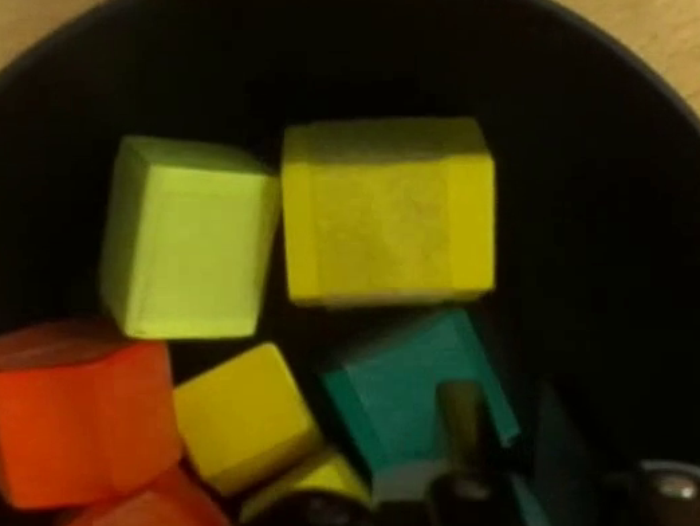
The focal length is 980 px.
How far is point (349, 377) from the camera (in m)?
0.21
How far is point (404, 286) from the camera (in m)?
0.19
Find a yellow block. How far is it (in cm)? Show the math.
Position in the image: (246, 420)
Opposite edges: (187, 450), (299, 393)
Apparent span = √((299 − 187)² + (450 − 393)²) = 126 px
True span ≈ 2.7 cm
Depth = focal length × true span ÷ apparent span = 980 × 2.7 ÷ 126 = 21.0 cm
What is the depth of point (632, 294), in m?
0.20
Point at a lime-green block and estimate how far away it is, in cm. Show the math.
Position in the image: (192, 219)
Opposite edges: (106, 230), (269, 255)
Apparent span = √((269 − 106)² + (255 − 230)²) = 165 px
True span ≈ 3.2 cm
Depth = focal length × true span ÷ apparent span = 980 × 3.2 ÷ 165 = 19.0 cm
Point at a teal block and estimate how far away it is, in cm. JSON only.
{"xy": [382, 384], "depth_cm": 20.8}
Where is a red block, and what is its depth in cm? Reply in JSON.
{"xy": [66, 384], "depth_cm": 18.1}
